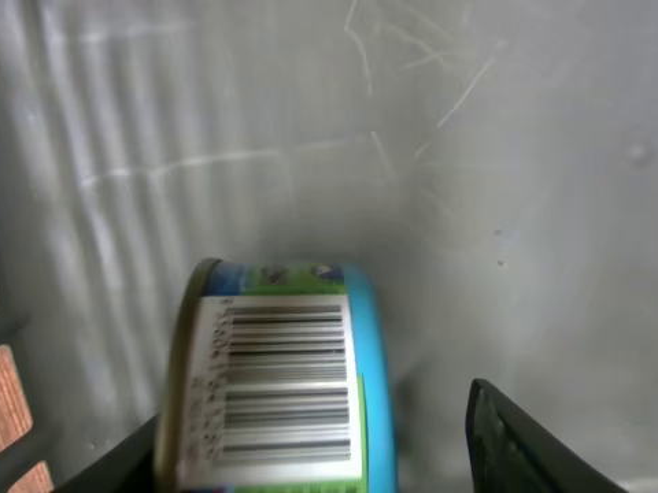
From point (132,125), how far is point (248,96)? Report lengths in inches.
1.4 inches.
How far is it from point (420,333) over to point (6,137)? Report lengths in inches.
5.3 inches.
From where this photo was taken, how far away is point (632,169)? Report lengths in inches.
4.9 inches.
Quick check: how far is point (36,373) from point (111,258)? Report lengths in inches.
1.6 inches.
What is the distance between the camera and point (111,258)? Report lengths in inches.
5.5 inches.
